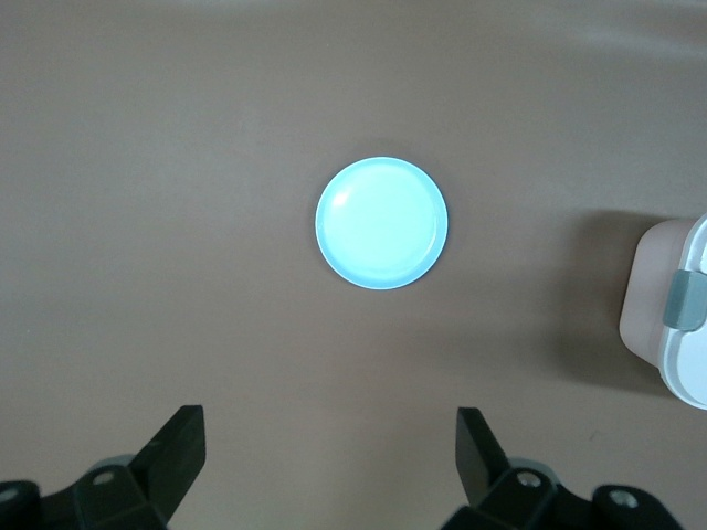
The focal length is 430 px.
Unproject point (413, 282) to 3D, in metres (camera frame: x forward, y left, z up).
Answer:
(0.630, -0.083, -0.018)

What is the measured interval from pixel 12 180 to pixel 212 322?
0.367 metres

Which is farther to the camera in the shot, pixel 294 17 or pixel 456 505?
pixel 456 505

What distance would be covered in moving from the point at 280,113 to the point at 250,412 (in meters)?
0.452

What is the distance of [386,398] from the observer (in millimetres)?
651

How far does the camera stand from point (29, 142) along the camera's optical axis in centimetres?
63.0

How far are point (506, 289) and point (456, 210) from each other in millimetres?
138

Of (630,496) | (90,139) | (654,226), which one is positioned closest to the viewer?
(630,496)

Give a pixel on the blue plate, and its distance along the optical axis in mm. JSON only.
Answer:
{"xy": [383, 223], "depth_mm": 615}

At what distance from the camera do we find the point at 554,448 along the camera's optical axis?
649 millimetres

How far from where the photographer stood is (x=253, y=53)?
0.603 meters

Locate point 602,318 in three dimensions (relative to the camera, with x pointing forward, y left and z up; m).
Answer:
(0.625, -0.361, -0.072)

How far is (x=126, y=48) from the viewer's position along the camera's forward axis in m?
0.609

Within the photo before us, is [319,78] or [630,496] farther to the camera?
[319,78]

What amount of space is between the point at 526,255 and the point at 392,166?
9.16 inches

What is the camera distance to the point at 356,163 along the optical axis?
598 millimetres

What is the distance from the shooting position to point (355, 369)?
648 mm

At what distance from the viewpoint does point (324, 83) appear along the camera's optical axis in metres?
0.604
